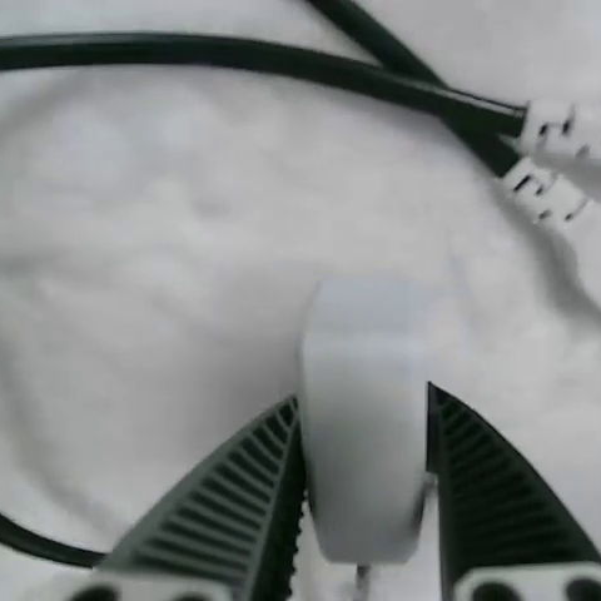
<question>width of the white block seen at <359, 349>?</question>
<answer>0.022m</answer>
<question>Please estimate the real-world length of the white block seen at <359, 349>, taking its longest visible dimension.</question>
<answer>0.058m</answer>
